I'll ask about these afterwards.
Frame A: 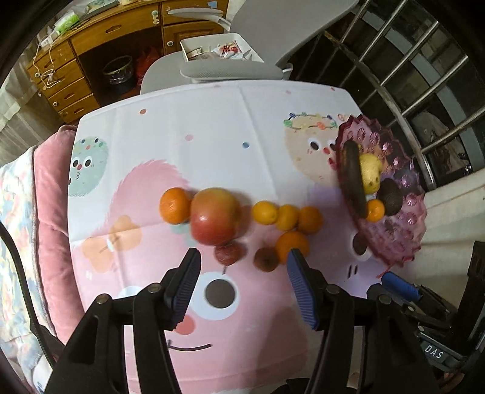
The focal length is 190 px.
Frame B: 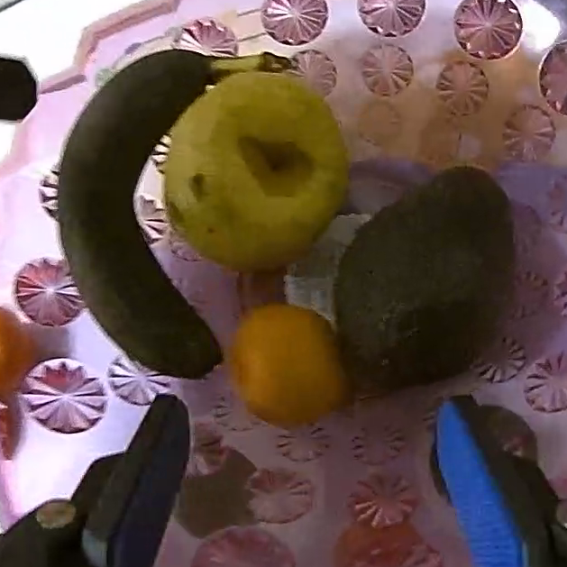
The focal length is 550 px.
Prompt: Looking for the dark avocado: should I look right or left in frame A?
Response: right

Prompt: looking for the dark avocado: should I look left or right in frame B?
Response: right

